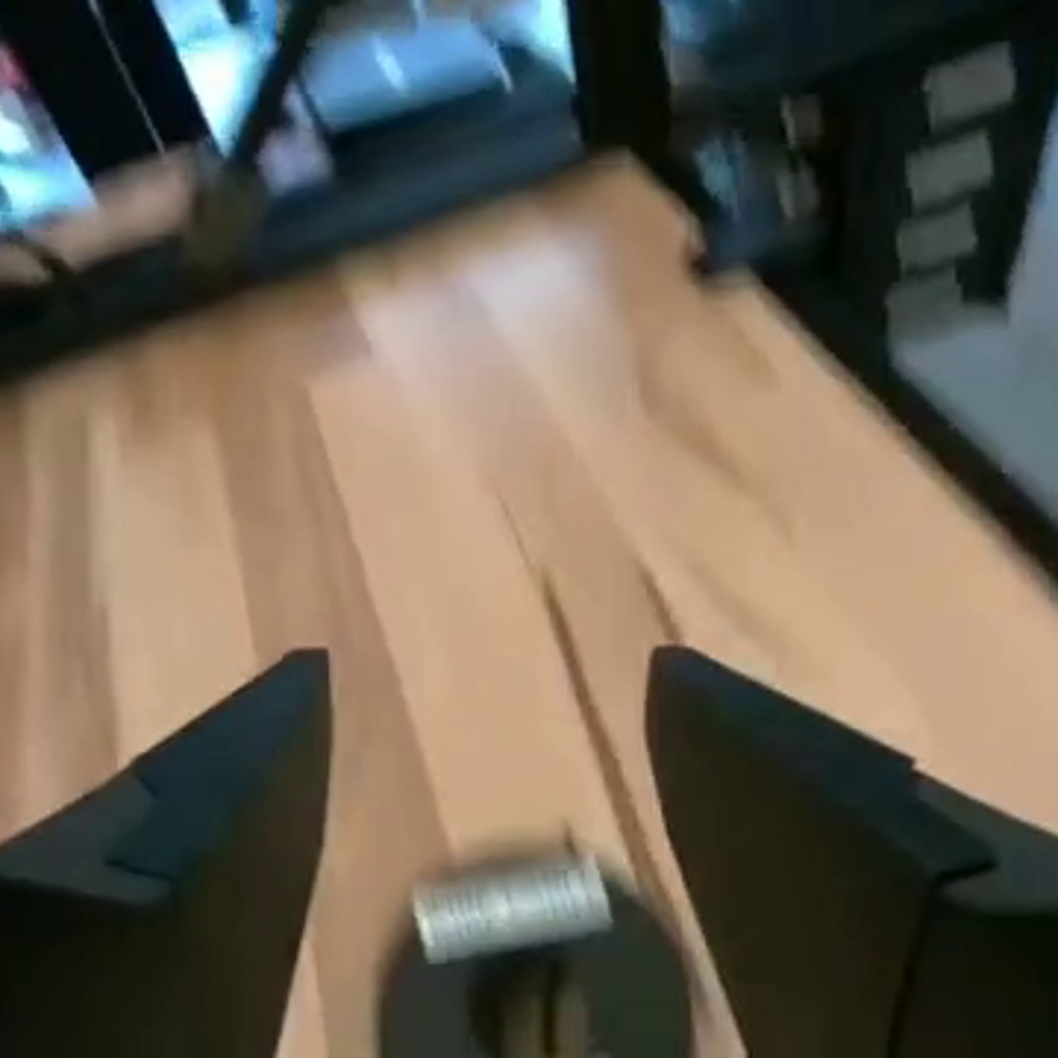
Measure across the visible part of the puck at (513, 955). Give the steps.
Physical span ≈ 7.3 cm
Opposite edges: (392, 955), (680, 955)
Span in the image = 680 − 392 = 288 px
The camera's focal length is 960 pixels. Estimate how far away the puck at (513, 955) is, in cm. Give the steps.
Depth = focal length × physical span / span in the image = 960 × 7.3 / 288 = 24.3 cm
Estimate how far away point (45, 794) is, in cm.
31.2
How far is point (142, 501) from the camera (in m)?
0.40
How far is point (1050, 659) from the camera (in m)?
0.25
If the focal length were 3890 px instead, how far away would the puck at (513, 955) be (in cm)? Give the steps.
Depth = focal length × physical span / span in the image = 3890 × 7.3 / 288 = 98.6 cm
